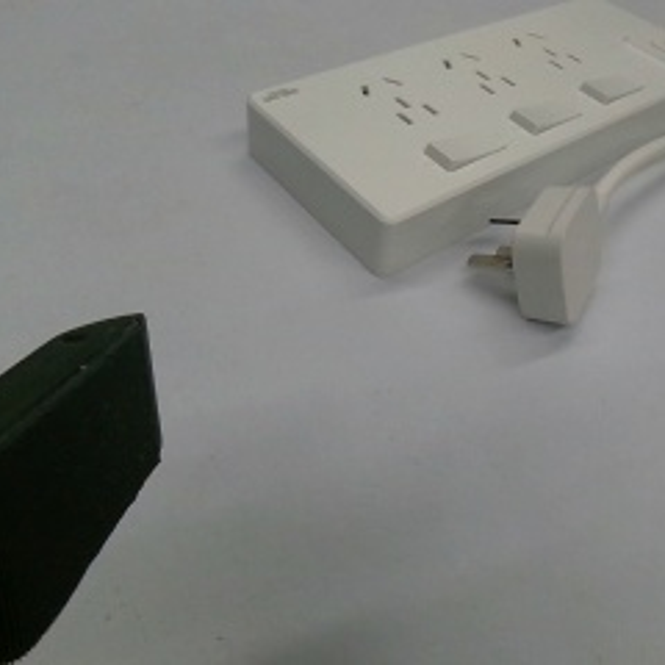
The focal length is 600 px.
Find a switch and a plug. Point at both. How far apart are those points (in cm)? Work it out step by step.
Switch: pixel (453, 153), depth: about 20.7 cm
Plug: pixel (547, 259), depth: about 17.5 cm
Offset across the image: about 4.7 cm
Depth offset = 20.7 - 17.5 = 3.2 cm
Total distance = sqrt(offset across the image^2 + depth offset^2) = sqrt(4.7^2 + 3.2^2) = 5.7 cm
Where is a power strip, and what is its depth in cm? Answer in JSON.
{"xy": [417, 142], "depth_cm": 21.5}
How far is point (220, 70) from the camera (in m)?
0.279
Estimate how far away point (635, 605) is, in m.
0.143
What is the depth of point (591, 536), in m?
0.153
